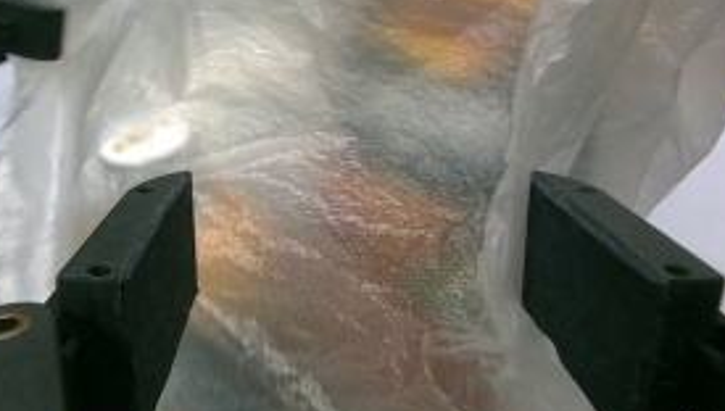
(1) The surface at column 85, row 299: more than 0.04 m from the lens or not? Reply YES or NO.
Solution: YES.
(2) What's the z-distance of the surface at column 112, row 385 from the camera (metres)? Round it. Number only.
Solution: 0.07
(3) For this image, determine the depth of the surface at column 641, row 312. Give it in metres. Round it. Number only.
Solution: 0.07
